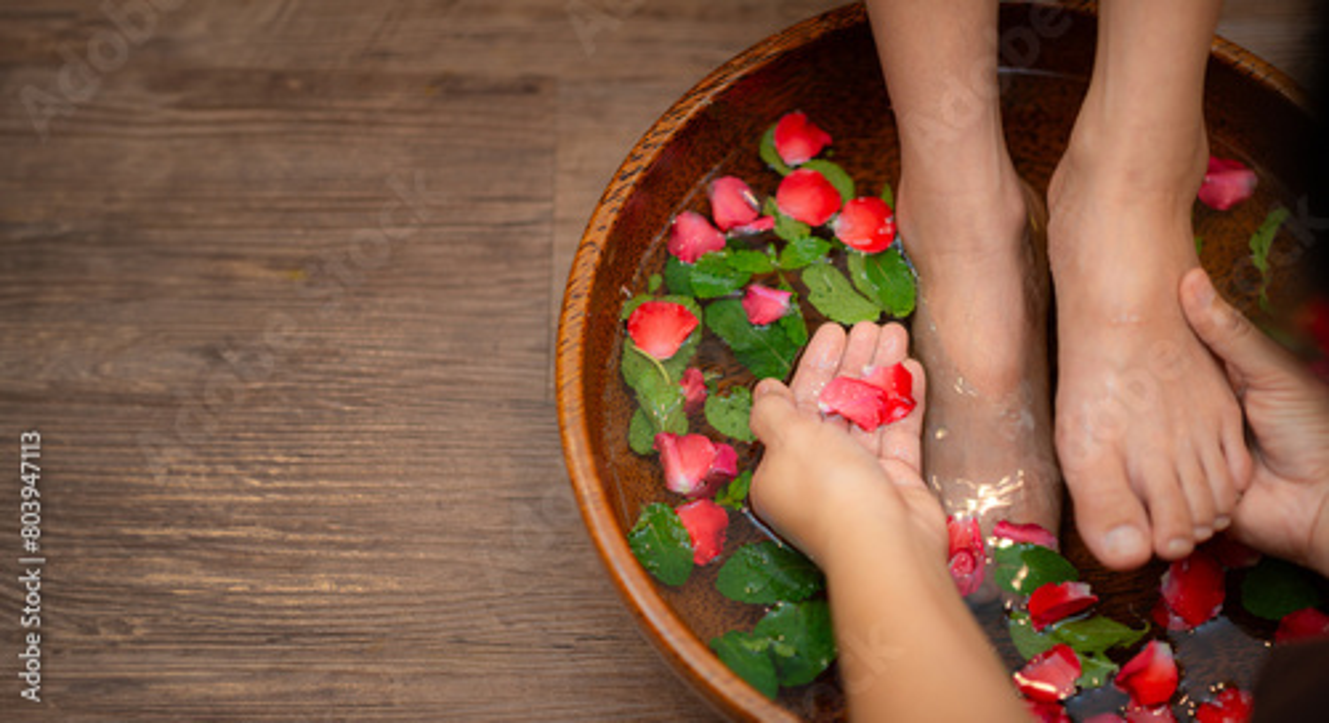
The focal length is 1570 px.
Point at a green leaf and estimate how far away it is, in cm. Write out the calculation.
Location: (769, 575)
Edges: (721, 575), (825, 580)
Span in pixels = √((825 − 721)² + (580 − 575)²) = 104 px
True span ≈ 5.0 cm
Distance = focal length × true span / span in pixels = 1570 × 5.0 / 104 = 75.5 cm
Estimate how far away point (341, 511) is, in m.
0.881
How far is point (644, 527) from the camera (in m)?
0.748
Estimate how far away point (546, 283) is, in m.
0.934
